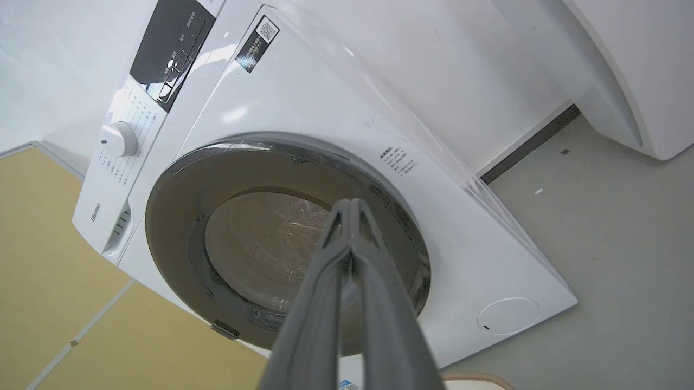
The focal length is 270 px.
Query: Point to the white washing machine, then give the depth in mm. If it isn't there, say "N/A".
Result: (304, 98), 351mm
